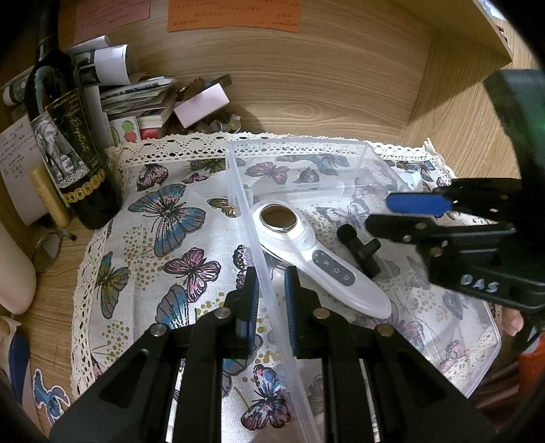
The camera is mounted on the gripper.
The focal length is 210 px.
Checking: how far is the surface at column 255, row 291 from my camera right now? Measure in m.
0.096 m
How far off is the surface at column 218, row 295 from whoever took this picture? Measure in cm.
15.4 cm
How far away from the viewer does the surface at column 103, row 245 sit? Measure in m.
0.172 m
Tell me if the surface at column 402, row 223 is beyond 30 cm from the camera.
no
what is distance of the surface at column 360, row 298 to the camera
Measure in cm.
14.7 cm
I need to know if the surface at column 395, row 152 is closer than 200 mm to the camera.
no
